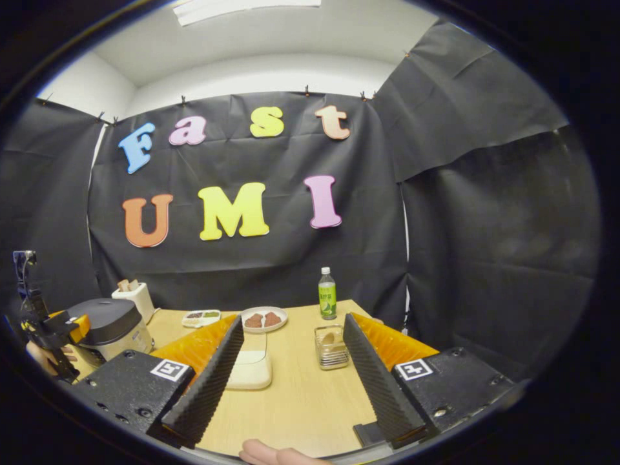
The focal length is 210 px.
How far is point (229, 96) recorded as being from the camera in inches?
37.57

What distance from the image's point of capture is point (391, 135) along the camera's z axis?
1024 mm

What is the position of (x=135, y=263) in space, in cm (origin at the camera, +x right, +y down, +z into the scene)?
(-90.2, 17.9, 79.9)

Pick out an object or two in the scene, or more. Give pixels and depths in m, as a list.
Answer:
- small tray (201, 316): 0.704 m

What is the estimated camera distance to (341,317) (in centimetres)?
71.0

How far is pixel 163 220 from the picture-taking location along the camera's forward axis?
87.6 centimetres

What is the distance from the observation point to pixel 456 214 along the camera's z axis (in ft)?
2.185

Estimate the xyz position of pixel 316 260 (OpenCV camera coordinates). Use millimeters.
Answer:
(32, 161, 1051)

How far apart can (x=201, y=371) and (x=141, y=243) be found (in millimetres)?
1116

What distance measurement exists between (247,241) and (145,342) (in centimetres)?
72.8

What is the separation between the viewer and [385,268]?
3.497 feet

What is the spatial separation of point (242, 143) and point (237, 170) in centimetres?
17.7

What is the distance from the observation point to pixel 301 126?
1.066m

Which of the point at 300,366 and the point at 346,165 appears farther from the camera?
the point at 346,165

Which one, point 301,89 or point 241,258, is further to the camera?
point 301,89

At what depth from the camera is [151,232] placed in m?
0.851

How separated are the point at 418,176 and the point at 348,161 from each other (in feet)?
1.275

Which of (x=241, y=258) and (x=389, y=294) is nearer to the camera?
(x=241, y=258)
